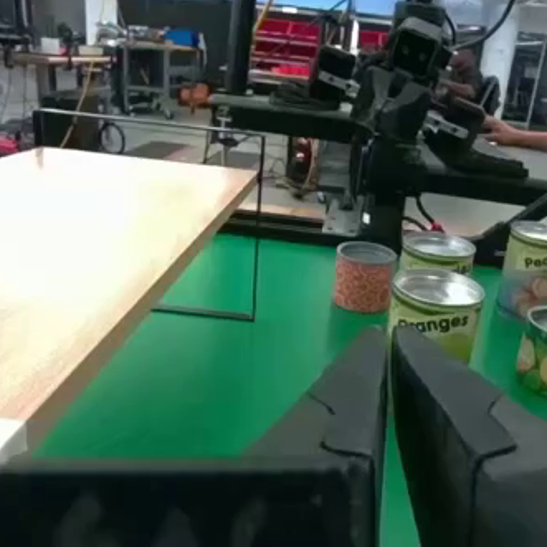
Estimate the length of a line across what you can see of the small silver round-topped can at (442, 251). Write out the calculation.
True span ≈ 6.2 cm
Edges: (404, 248), (473, 254)
Span in pixels = √((473 - 404)² + (254 - 248)²) = 69 px
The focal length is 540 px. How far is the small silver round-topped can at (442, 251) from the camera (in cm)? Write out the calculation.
Distance from the camera = focal length · true span / span in pixels = 540 · 6.2 / 69 = 48.5 cm
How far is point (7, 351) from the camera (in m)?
0.171
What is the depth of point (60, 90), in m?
4.416
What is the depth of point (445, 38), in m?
0.556
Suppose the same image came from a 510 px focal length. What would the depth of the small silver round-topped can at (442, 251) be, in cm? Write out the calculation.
Distance from the camera = focal length · true span / span in pixels = 510 · 6.2 / 69 = 45.8 cm
